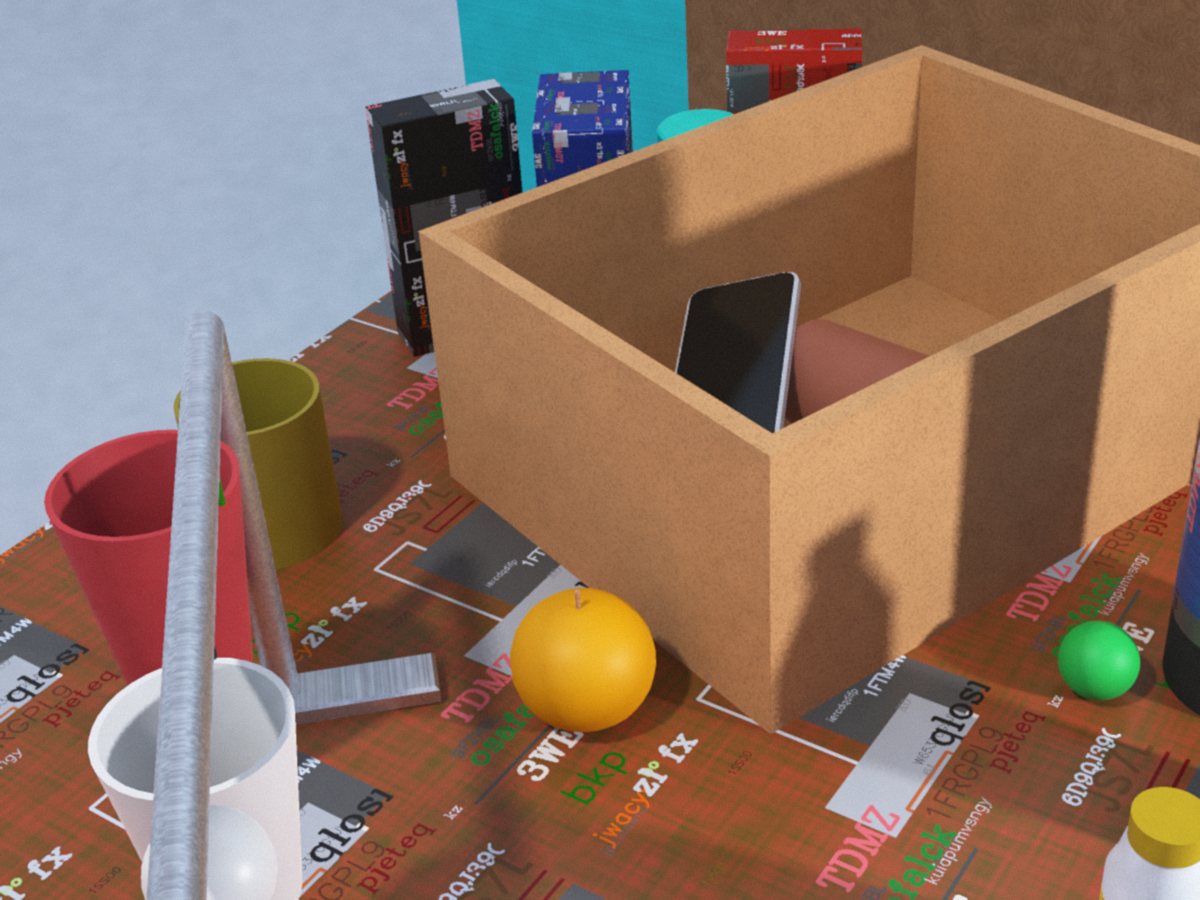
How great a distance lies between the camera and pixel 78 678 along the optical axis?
926 millimetres

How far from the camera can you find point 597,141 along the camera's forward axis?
3.571 feet

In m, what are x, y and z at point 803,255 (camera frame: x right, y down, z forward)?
(0.138, -0.131, 1.156)

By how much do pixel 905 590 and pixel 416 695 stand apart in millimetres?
258

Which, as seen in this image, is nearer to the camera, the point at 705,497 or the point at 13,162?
the point at 705,497

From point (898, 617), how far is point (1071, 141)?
1.179 feet

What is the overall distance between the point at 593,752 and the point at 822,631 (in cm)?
13.0

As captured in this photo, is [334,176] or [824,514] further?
[334,176]

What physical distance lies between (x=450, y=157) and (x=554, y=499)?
282 mm

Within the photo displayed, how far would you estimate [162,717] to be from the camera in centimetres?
54.6

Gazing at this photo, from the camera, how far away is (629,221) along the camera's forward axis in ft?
3.43

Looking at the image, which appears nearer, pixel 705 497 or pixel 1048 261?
pixel 705 497

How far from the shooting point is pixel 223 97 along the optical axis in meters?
3.19

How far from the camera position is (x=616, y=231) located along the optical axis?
104.3 cm

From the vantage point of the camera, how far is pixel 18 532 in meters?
2.08

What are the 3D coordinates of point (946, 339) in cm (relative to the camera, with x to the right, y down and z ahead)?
(23.5, -7.5, 115.9)

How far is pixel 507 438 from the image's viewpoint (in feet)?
3.21
